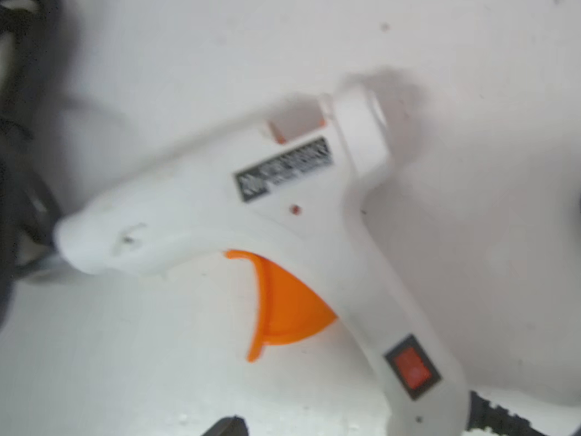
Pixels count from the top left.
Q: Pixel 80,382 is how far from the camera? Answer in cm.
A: 15.2 cm.
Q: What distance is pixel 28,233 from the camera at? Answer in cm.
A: 14.8 cm.
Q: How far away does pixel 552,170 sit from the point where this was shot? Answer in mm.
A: 113 mm.
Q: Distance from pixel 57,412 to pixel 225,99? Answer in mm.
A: 118 mm.
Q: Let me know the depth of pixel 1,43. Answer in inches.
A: 6.4 in.
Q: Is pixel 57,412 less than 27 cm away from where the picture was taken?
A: Yes.
